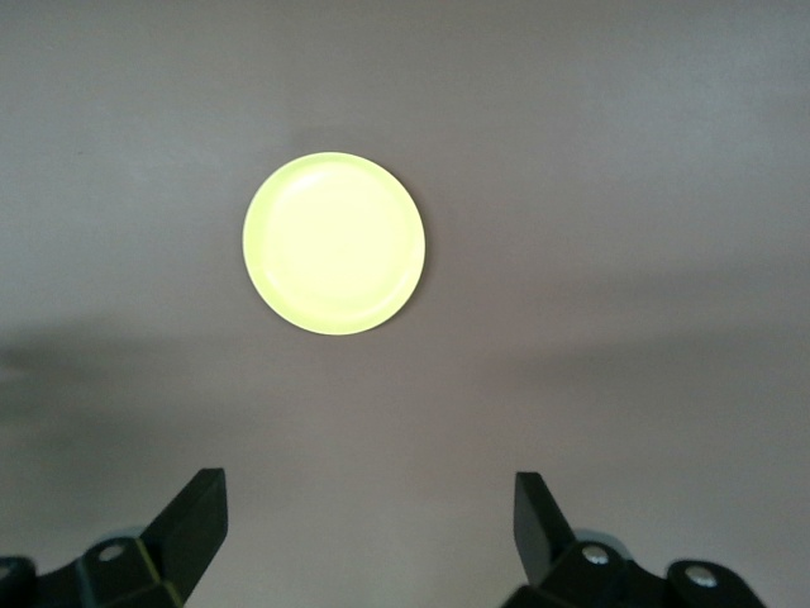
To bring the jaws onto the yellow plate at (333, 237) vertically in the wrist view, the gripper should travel 9.0 centimeters up.
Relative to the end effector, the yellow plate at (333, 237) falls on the left.
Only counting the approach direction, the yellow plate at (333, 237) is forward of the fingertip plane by 35.8 centimeters.
